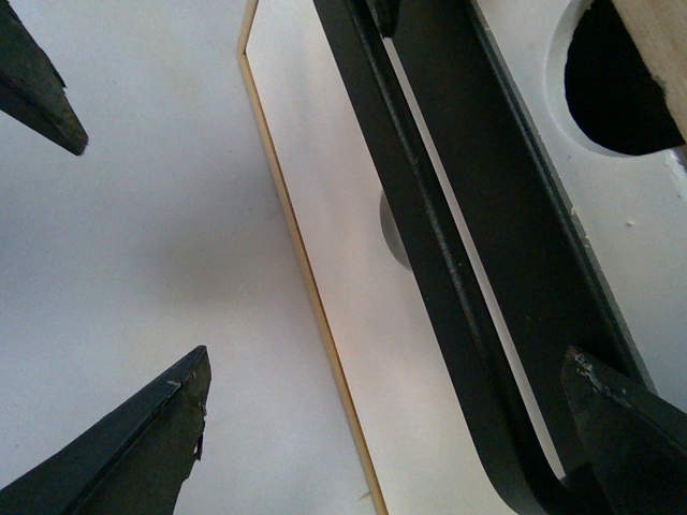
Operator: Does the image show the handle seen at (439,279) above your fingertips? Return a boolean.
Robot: True
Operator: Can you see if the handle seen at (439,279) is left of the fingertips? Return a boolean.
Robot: False
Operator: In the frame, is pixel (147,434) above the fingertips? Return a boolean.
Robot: False
